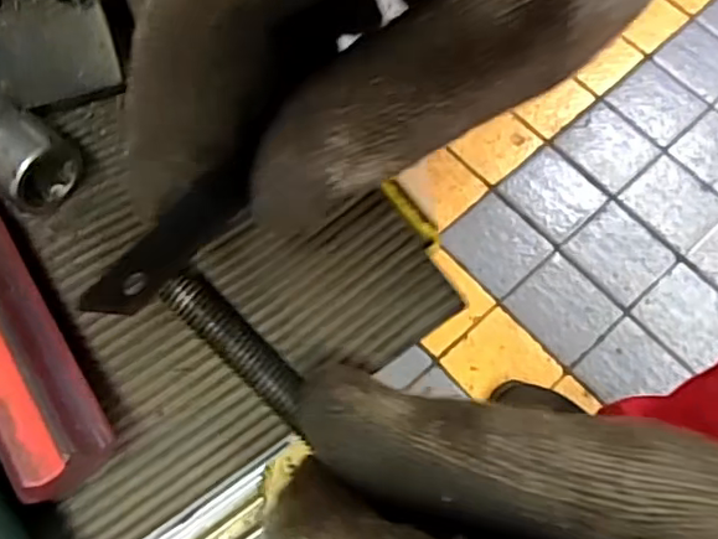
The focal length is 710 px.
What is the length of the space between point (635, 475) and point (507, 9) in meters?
0.089

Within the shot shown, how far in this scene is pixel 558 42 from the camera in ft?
0.471

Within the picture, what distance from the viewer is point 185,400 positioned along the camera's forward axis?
159 mm

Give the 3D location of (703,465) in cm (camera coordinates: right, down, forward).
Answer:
(5.9, 3.4, 13.3)

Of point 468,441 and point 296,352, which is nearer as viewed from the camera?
point 468,441

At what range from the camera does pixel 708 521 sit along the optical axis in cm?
12.3

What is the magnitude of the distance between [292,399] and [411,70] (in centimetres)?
7.4

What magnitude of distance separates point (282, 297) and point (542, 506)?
7.2 cm

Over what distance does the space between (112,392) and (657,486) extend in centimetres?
10.9

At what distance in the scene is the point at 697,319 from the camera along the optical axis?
1269 mm

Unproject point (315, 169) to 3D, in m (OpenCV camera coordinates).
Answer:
(-0.009, -0.021, 0.144)

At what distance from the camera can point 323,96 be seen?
0.463ft

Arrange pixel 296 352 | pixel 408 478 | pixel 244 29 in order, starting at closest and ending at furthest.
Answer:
pixel 244 29 → pixel 408 478 → pixel 296 352

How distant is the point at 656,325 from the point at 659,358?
2.27 inches

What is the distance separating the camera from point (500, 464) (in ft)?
0.453

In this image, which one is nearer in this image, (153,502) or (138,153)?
(138,153)

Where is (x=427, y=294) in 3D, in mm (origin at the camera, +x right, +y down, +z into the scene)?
(15, 5, 165)

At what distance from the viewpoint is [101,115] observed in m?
0.181

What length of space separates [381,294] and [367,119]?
0.147 ft

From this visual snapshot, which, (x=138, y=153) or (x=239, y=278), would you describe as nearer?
(x=138, y=153)

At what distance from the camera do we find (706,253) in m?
1.307

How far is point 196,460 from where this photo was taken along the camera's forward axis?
15.7cm

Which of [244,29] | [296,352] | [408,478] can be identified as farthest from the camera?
[296,352]
